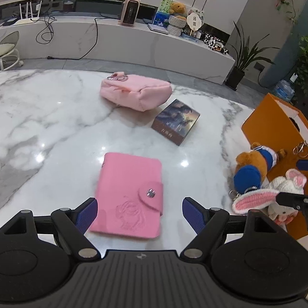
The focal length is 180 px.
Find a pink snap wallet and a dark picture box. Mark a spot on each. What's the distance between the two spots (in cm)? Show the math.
Pink snap wallet: pixel (129, 196), depth: about 19.7 cm
Dark picture box: pixel (176, 121), depth: about 29.0 cm
Gap across the image: about 12.5 cm
Depth gap = 29.0 - 19.7 = 9.3 cm
Straight-line distance = sqrt(gap across the image^2 + depth gap^2) = sqrt(12.5^2 + 9.3^2) = 15.6 cm
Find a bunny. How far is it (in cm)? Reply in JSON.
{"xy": [267, 195], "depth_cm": 19.6}
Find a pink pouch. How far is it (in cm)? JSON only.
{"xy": [135, 91], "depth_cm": 24.4}
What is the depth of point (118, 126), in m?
0.285
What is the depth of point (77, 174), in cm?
21.9
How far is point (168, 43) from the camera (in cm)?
116.1
